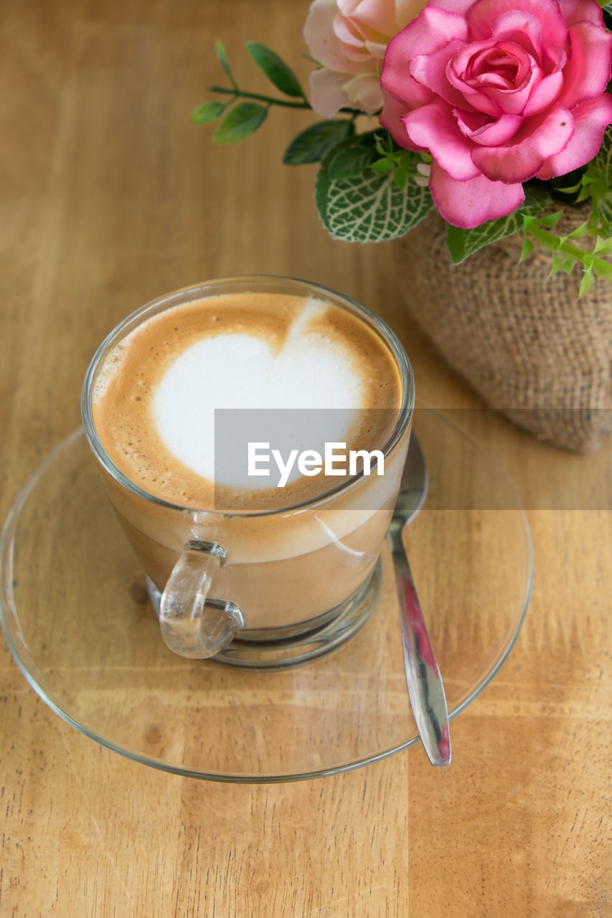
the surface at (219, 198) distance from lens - 0.549 m
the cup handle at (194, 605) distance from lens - 0.339 m
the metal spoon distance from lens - 0.398 m
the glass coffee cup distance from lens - 0.347 m
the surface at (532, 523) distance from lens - 0.437 m
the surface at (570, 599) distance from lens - 0.414 m
